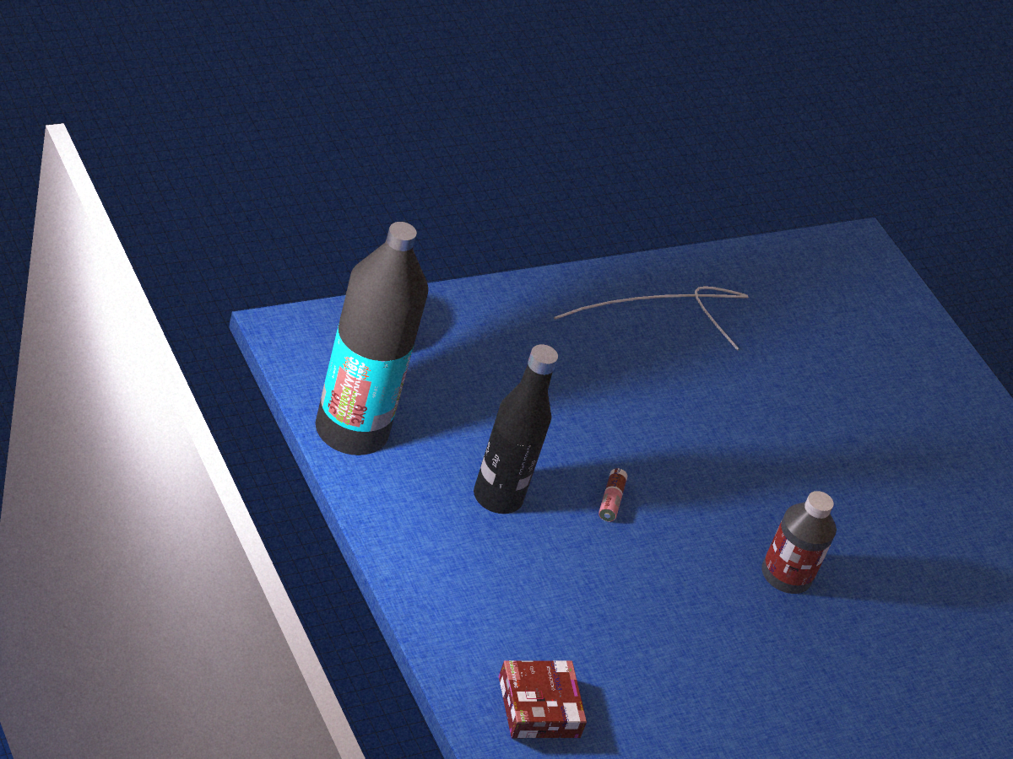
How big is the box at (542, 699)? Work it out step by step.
True size ≈ 8.3 cm
Opposite edges: (503, 699), (581, 699)
Apparent size = 581 - 503 = 78 px
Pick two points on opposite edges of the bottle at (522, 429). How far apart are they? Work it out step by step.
True size ≈ 5.8 cm
Opposite edges: (495, 420), (544, 436)
Apparent size = √((544 - 495)² + (436 - 420)²) = 52 px
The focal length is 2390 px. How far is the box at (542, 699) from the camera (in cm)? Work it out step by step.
Distance from the camera = focal length × true size / apparent size = 2390 × 8.3 / 78 = 254.3 cm
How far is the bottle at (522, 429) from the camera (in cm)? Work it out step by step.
Distance from the camera = focal length × true size / apparent size = 2390 × 5.8 / 52 = 266.6 cm
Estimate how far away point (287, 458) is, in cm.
363.1
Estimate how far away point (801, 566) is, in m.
2.73
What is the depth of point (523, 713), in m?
2.52
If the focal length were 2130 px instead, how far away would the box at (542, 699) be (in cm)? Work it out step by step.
Distance from the camera = focal length × true size / apparent size = 2130 × 8.3 / 78 = 226.7 cm
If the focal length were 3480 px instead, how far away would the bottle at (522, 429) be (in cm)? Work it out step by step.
Distance from the camera = focal length × true size / apparent size = 3480 × 5.8 / 52 = 388.2 cm
